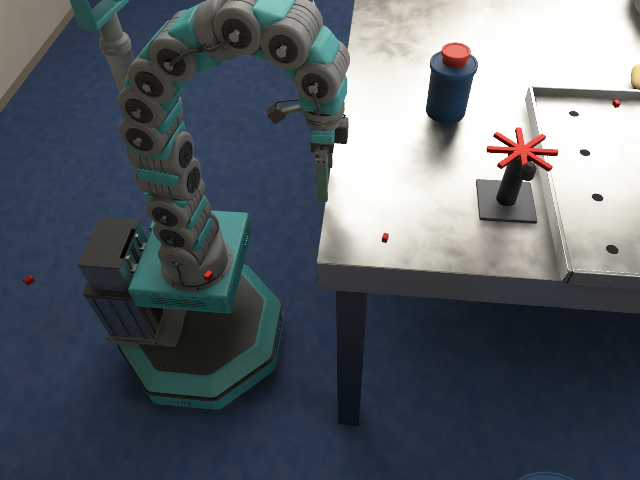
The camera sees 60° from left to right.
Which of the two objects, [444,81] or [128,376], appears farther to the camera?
[128,376]

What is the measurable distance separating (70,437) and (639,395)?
5.383ft

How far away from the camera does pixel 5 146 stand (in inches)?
94.18

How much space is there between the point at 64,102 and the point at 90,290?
1520 mm

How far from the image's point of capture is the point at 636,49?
1.314m

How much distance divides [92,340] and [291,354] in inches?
25.35

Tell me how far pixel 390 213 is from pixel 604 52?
0.740 metres

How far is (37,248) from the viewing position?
6.632 ft

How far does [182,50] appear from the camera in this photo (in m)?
0.849

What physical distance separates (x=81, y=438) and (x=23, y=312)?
1.731 ft

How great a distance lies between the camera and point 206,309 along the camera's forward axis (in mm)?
1393

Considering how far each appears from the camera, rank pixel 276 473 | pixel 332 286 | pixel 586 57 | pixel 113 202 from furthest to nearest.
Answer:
pixel 113 202
pixel 276 473
pixel 586 57
pixel 332 286

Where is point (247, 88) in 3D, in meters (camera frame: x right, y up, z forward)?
(-0.342, 0.715, 2.607)

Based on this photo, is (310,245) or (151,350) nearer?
(151,350)

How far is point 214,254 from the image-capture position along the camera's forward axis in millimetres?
1340

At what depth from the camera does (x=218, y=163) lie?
2.282 m

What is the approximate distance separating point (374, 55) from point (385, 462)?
1.065m

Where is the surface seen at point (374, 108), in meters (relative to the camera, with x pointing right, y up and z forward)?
(0.119, 0.286, 1.201)

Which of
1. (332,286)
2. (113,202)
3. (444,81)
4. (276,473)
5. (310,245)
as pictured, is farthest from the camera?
(113,202)

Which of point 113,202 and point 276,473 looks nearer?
point 276,473

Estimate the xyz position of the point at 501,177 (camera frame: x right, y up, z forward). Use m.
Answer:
(0.347, 0.120, 1.056)

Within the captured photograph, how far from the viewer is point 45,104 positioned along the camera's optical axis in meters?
2.575

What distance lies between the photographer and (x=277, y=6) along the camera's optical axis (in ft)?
2.597
